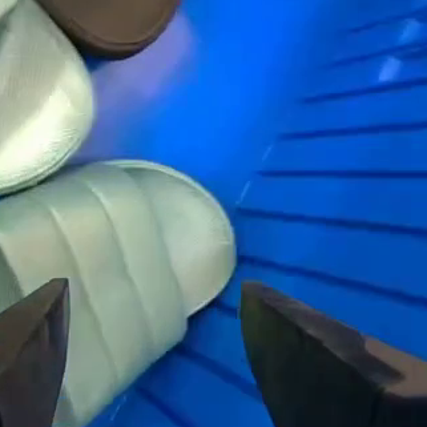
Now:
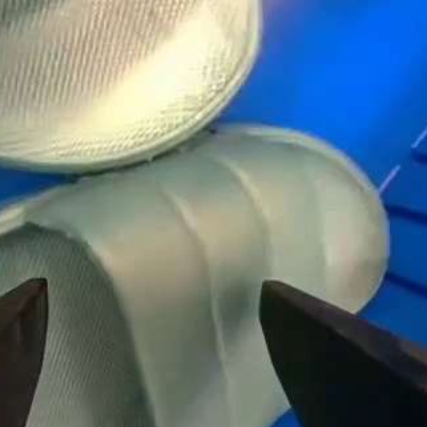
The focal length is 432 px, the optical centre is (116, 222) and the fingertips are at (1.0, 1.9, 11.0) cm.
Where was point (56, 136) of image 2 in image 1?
out of view
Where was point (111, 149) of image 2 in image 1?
[7, 180]
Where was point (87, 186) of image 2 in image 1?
out of view
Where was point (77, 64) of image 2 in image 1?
out of view
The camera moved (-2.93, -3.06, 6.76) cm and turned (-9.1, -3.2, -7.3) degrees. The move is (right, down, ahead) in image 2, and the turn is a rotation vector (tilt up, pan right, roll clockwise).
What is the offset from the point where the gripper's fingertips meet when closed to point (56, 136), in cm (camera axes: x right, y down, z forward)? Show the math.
Match in image 1: out of view, so can't triangulate
Depth by eye ≈ 11.2 cm
Right of the camera = (x − centre x) × depth / focal length = (56 − 116) × 11.2 / 432 = -1.6 cm
Down from the camera = (y − centre y) × depth / focal length = (136 − 222) × 11.2 / 432 = -2.2 cm
Offset = (right, down, depth) − fingertips = (-1.6, -2.2, 11.2) − (1.0, 1.9, 11.0) = (-2.6, -4.1, 0.2) cm
Between the fingers? no
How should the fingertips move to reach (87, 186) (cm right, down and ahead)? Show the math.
Match in image 1: out of view, so can't triangulate
Depth by eye ≈ 11.9 cm
Right of the camera = (x − centre x) × depth / focal length = (87 − 116) × 11.9 / 432 = -0.8 cm
Down from the camera = (y − centre y) × depth / focal length = (186 − 222) × 11.9 / 432 = -1.0 cm
Offset = (right, down, depth) − fingertips = (-0.8, -1.0, 11.9) − (1.0, 1.9, 11.0) = (-1.8, -2.9, 0.9) cm
Between the fingers? no
